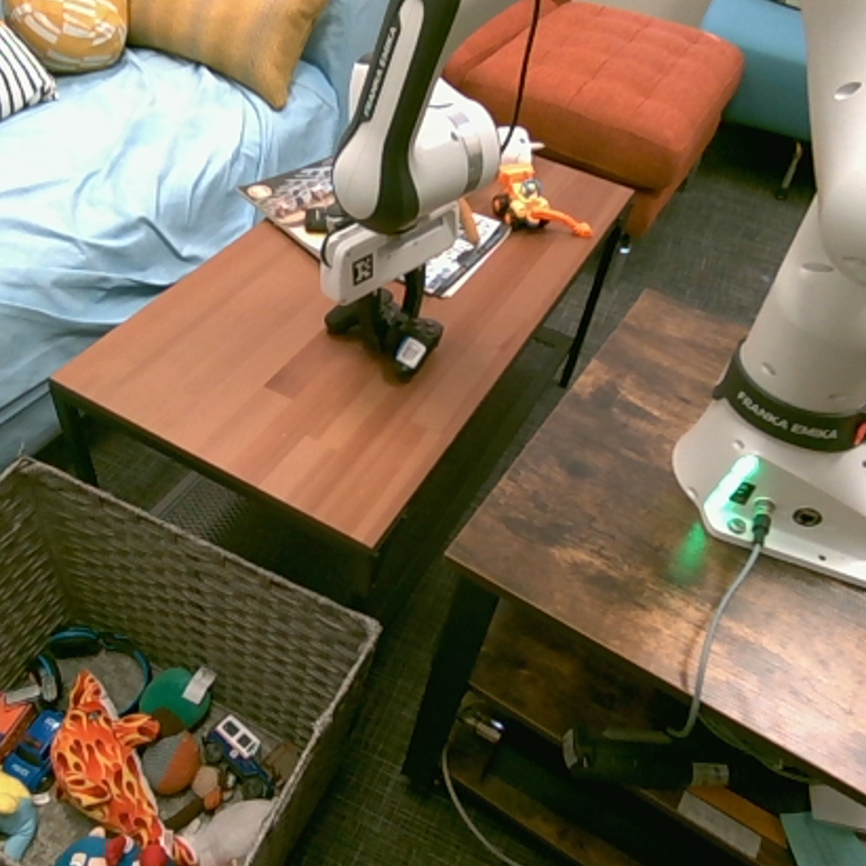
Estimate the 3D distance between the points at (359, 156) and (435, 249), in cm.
26.3
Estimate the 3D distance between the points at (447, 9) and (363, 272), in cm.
33.6
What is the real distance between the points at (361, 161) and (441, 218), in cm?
25.0
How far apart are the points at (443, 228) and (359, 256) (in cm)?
13.7
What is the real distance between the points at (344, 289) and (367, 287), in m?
0.037
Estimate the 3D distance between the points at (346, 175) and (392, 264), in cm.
19.6
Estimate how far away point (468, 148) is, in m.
0.787
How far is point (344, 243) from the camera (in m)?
0.908
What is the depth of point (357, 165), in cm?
76.3
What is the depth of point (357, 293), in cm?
94.8
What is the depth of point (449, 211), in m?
0.988
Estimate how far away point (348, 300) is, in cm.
94.3
